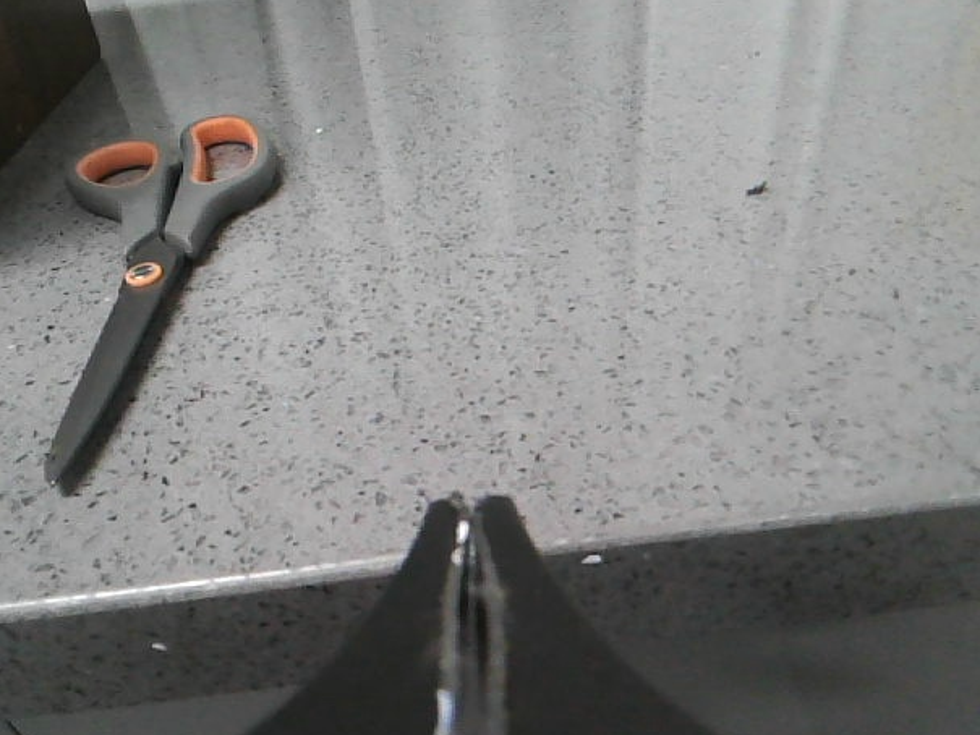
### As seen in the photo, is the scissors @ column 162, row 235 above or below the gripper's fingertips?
The scissors @ column 162, row 235 appears above the gripper's fingertips in the photo.

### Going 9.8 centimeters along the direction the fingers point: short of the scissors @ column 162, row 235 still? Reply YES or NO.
YES

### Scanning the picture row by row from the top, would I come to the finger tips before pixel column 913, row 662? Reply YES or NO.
YES.

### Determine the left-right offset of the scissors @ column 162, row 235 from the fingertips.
Roughly 10.1 centimeters left.

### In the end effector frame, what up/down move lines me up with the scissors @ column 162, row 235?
Just 1.0 centimeters up.

